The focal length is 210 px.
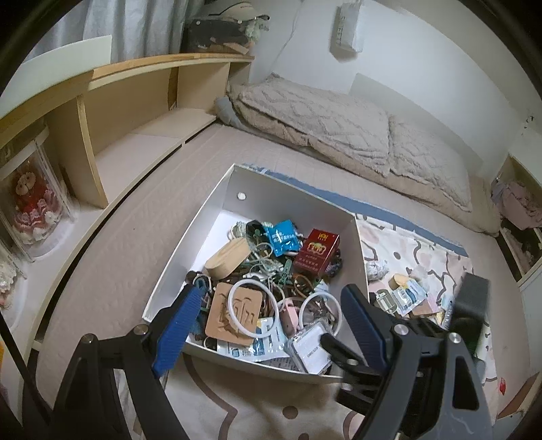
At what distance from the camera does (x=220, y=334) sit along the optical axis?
227 mm

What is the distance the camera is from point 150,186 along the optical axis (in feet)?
1.45

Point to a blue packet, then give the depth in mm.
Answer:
(283, 237), 374 mm

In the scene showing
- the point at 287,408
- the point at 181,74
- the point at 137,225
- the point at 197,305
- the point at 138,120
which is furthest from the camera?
the point at 181,74

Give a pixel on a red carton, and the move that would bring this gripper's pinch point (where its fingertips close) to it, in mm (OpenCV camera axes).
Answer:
(317,252), offset (84, 1, 224)

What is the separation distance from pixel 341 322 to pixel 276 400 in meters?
0.16

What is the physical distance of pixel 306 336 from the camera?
0.25 m

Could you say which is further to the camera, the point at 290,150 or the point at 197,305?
the point at 290,150

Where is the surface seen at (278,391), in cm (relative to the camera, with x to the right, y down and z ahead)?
(1.3, 22.8, 23.3)

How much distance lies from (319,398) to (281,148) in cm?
77.8

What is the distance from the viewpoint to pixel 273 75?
889 mm

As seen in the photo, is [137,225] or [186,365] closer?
[186,365]

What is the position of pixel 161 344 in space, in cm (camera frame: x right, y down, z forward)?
(-4.1, 4.3, 6.4)

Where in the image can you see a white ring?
[237,313]

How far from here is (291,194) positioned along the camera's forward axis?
386mm

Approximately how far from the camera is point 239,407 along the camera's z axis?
20.1cm

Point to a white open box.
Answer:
[203,244]

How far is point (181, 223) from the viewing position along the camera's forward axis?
1.287ft

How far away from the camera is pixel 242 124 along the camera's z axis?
0.75 metres

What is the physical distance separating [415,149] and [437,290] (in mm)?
678

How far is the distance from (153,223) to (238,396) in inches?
13.63
